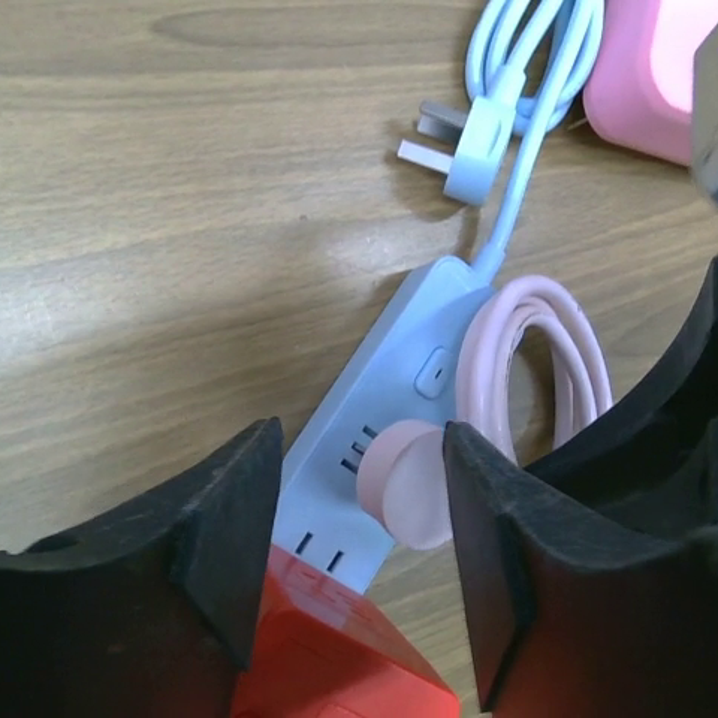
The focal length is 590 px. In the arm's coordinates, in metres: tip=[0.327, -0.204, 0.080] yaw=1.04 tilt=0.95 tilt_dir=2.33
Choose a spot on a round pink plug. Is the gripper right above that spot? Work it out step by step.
Round pink plug: at (409, 486)
Spot straight below the gripper: (317, 417)
Offset right in the picture ~ 0.019 m
Offset up in the picture ~ -0.019 m
Picture right, in the arm's axes = (cos(yaw), sin(yaw)) = (cos(1.04), sin(1.04)) = (0.506, 0.862)
Picture up, in the arm's axes = (-sin(yaw), cos(yaw)) = (-0.862, 0.506)
Move = offset right * picture right + offset up * picture up = 0.019 * (0.506, 0.862) + (-0.019) * (-0.862, 0.506) = (0.026, 0.007) m
New position = tip + move = (0.327, -0.204) + (0.026, 0.007) = (0.353, -0.197) m
Length of the move = sqrt(0.026**2 + 0.007**2) = 0.027 m
Lined up (within 0.02 m)? 0.027 >= 0.02, so no
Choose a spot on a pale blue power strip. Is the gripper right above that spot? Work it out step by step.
Pale blue power strip: at (382, 382)
Spot straight below the gripper: (317, 417)
Offset right in the picture ~ 0.020 m
Offset up in the picture ~ 0.011 m
Picture right, in the arm's axes = (cos(yaw), sin(yaw)) = (cos(1.04), sin(1.04)) = (0.506, 0.862)
Picture up, in the arm's axes = (-sin(yaw), cos(yaw)) = (-0.862, 0.506)
Move = offset right * picture right + offset up * picture up = 0.020 * (0.506, 0.862) + 0.011 * (-0.862, 0.506) = (0.001, 0.023) m
New position = tip + move = (0.327, -0.204) + (0.001, 0.023) = (0.328, -0.181) m
Length of the move = sqrt(0.001**2 + 0.023**2) = 0.023 m
Lined up (within 0.02 m)? 0.023 >= 0.02, so no
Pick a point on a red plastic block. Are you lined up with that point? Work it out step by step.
Red plastic block: at (329, 658)
Spot straight below the gripper: (317, 417)
Offset right in the picture ~ -0.014 m (measured in the arm's xy plane; from this camera angle, the point appears right of the landing spot)
Offset up in the picture ~ -0.049 m
Picture right, in the arm's axes = (cos(yaw), sin(yaw)) = (cos(1.04), sin(1.04)) = (0.506, 0.862)
Picture up, in the arm's axes = (-sin(yaw), cos(yaw)) = (-0.862, 0.506)
Move = offset right * picture right + offset up * picture up = -0.014 * (0.506, 0.862) + (-0.049) * (-0.862, 0.506) = (0.035, -0.037) m
New position = tip + move = (0.327, -0.204) + (0.035, -0.037) = (0.362, -0.241) m
Length of the move = sqrt(0.035**2 + (-0.037)**2) = 0.051 m
Lined up (within 0.02 m)? 0.051 >= 0.02, so no
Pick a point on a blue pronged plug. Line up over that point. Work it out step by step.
Blue pronged plug: at (479, 157)
Spot straight below the gripper: (317, 417)
Offset right in the picture ~ 0.055 m
Offset up in the picture ~ 0.088 m
Picture right, in the arm's axes = (cos(yaw), sin(yaw)) = (cos(1.04), sin(1.04)) = (0.506, 0.862)
Picture up, in the arm's axes = (-sin(yaw), cos(yaw)) = (-0.862, 0.506)
Move = offset right * picture right + offset up * picture up = 0.055 * (0.506, 0.862) + 0.088 * (-0.862, 0.506) = (-0.048, 0.092) m
New position = tip + move = (0.327, -0.204) + (-0.048, 0.092) = (0.279, -0.112) m
Length of the move = sqrt((-0.048)**2 + 0.092**2) = 0.104 m
Already lined up (within 0.02 m)? 0.104 >= 0.02, so no
